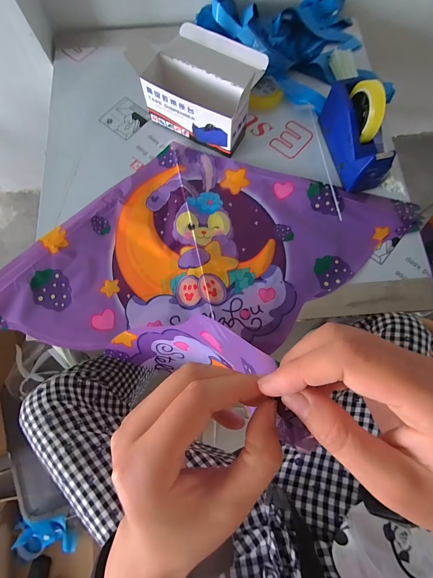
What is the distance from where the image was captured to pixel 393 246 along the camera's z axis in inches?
21.95

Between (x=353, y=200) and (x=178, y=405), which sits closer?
(x=178, y=405)

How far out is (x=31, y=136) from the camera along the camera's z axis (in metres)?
0.938

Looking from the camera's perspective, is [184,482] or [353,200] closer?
[184,482]

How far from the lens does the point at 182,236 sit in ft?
1.821

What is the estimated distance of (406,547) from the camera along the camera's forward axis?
347mm

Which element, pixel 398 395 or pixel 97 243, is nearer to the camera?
pixel 398 395

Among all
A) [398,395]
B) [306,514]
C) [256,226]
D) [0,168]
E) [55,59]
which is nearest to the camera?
[398,395]

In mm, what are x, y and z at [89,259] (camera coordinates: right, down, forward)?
(-257, -60, 554)

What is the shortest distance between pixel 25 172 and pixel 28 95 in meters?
0.310

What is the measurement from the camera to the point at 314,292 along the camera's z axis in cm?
53.2

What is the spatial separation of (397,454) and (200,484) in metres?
0.092

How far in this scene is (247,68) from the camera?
1.857ft

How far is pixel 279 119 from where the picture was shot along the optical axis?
64.9cm

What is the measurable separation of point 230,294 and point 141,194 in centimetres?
28.9

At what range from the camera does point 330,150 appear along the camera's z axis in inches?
23.93

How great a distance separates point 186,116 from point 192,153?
0.073 metres

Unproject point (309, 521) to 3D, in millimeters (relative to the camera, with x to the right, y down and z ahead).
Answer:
(124, 311, 367)

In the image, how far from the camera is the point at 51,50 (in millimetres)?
690

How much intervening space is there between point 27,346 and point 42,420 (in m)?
0.457

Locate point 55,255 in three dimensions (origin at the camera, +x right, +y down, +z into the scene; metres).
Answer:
(-0.323, -0.067, 0.550)

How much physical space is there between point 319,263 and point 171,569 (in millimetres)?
507

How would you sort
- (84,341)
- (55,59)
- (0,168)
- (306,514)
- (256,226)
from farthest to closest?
1. (0,168)
2. (55,59)
3. (256,226)
4. (84,341)
5. (306,514)
